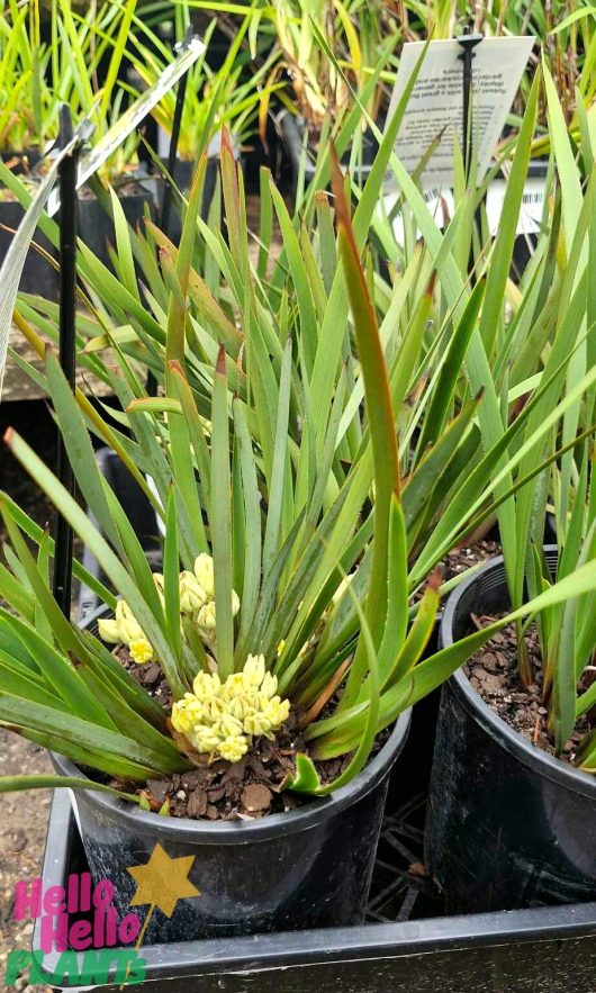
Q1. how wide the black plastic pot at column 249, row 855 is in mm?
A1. Around 151 mm

